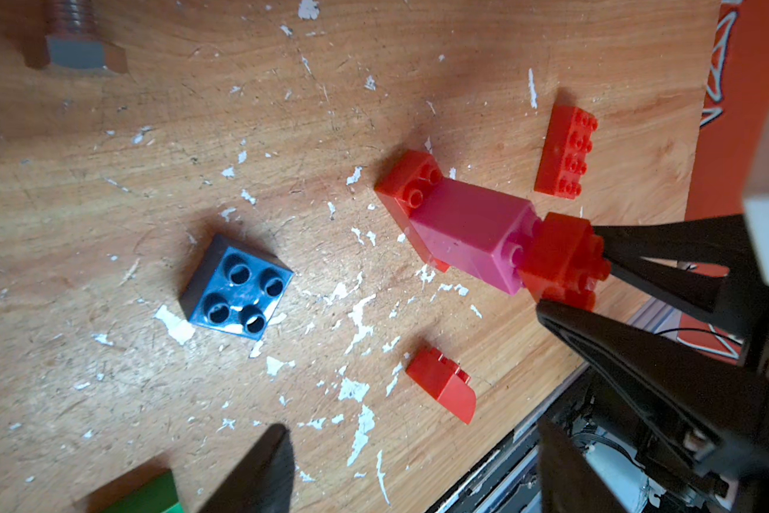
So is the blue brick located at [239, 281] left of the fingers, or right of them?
left

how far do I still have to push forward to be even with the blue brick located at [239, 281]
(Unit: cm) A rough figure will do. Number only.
7

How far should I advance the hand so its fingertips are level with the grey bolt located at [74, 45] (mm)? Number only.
60

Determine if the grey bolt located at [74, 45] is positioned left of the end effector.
Yes

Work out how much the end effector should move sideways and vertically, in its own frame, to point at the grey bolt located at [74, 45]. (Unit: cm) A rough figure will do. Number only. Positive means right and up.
-10, 8

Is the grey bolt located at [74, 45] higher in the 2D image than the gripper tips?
Yes

